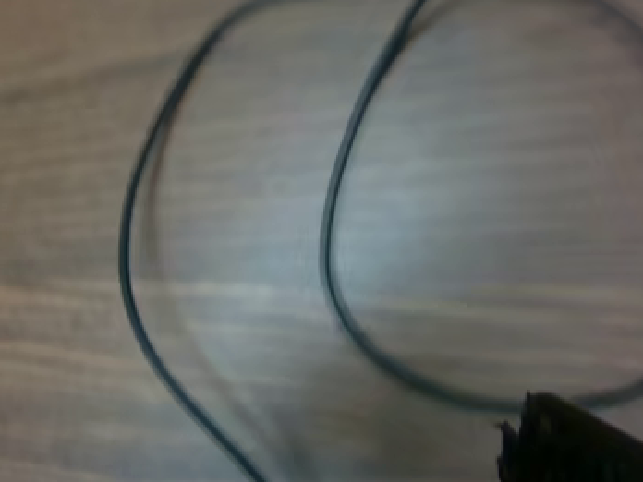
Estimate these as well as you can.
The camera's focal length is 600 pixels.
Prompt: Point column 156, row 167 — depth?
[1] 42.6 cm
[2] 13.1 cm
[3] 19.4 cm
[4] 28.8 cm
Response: 4

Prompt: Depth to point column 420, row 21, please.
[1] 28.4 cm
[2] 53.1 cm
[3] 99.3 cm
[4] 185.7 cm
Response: 1

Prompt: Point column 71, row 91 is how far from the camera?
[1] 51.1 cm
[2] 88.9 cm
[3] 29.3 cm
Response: 3

